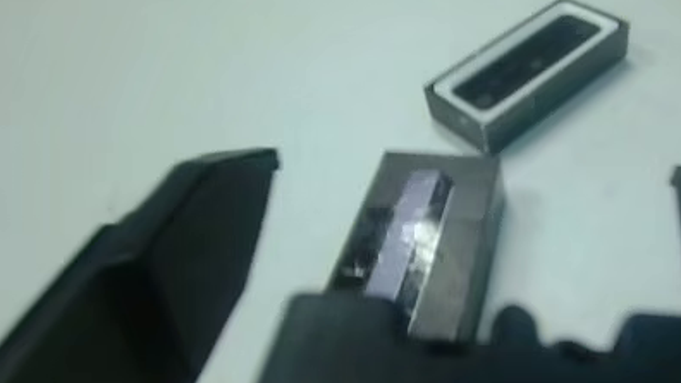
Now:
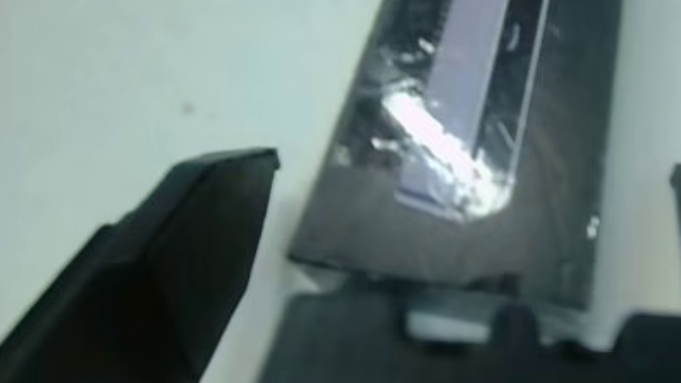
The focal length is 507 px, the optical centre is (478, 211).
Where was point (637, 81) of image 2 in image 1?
[509, 273]
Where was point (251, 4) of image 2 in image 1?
[281, 226]
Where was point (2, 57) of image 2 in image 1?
hidden
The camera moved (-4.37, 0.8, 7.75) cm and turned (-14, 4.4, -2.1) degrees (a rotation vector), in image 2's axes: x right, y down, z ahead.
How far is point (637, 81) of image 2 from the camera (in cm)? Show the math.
In image 1: (509, 273)
Lens distortion: small
Corrected for the turn = (509, 273) rotated by (14, -4.4, 2.1) degrees = (470, 149)
Parallax in x = 470 − 637 = -167 px
Pixels from centre = 470 − 478 = -8 px
Depth = (focal length × move right − pixels from centre × move ahead) ÷ parallax = (507 × (-4.37) − (-8) × 7.75) ÷ (-167) = (-2215.59 − (-62)) ÷ (-167) = -2153.59 ÷ (-167) = 12.9 cm
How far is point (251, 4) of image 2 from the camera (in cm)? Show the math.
In image 1: (281, 226)
Lens distortion: small
Corrected for the turn = (281, 226) rotated by (14, -4.4, 2.1) degrees = (231, 90)
Parallax in y = 90 − 4 = 86 px
Pixels from centre = 90 − 211 = -121 px
Depth = (focal length × move down − pixels from centre × move ahead) ÷ parallax = (507 × 0.8 − (-121) × 7.75) ÷ 86 = (405.6 − (-937.75)) ÷ 86 = 1343.35 ÷ 86 = 15.6 cm
